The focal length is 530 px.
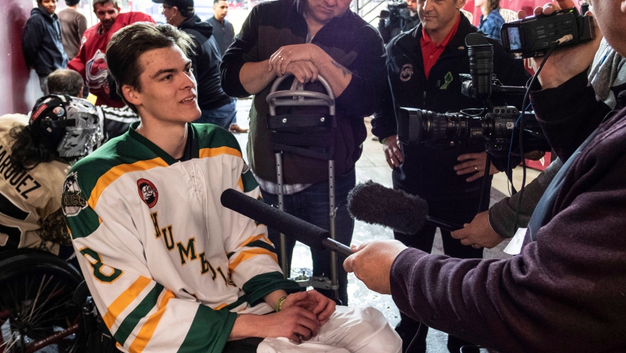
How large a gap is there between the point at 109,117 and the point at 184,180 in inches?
79.9

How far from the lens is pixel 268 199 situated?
7.46 feet

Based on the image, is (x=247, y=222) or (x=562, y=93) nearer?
(x=562, y=93)

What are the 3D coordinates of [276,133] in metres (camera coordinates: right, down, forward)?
(-0.14, -0.16, 1.99)

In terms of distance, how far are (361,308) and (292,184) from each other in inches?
29.8

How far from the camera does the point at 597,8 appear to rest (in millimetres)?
816

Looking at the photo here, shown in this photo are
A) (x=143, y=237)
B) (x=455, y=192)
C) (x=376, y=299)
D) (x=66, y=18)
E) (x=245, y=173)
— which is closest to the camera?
(x=143, y=237)

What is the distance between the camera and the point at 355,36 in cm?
217

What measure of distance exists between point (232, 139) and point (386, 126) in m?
0.84

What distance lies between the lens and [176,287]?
59.2 inches

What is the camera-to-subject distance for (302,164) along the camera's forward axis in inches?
83.5

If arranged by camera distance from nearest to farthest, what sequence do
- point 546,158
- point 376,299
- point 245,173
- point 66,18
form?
point 245,173 → point 376,299 → point 546,158 → point 66,18

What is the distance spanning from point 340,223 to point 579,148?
1438mm

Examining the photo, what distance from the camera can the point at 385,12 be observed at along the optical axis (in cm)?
621

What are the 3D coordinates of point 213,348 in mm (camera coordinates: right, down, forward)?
(-250, 434, 1362)

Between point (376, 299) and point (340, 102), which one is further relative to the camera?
point (376, 299)

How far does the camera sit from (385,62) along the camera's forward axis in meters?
2.26

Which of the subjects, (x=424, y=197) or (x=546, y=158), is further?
(x=546, y=158)

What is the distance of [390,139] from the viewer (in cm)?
235

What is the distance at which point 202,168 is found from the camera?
168cm

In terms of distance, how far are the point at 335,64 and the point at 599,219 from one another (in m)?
1.44

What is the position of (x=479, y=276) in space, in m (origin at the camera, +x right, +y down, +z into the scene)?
(0.26, 0.16, 0.83)

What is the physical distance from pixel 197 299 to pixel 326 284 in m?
0.72
